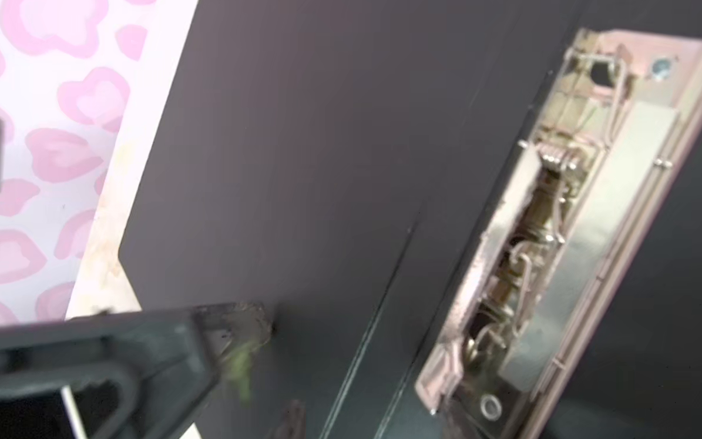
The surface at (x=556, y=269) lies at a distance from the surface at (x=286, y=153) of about 121 millimeters.
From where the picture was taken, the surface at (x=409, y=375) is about 123 millimeters away.
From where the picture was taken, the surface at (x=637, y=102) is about 88 millimeters away.
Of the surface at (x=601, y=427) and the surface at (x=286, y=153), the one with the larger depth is the surface at (x=286, y=153).
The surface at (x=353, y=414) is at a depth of 136 millimeters.
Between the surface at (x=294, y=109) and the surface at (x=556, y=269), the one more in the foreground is the surface at (x=556, y=269).
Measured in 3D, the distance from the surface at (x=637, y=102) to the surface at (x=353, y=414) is 118 millimeters.
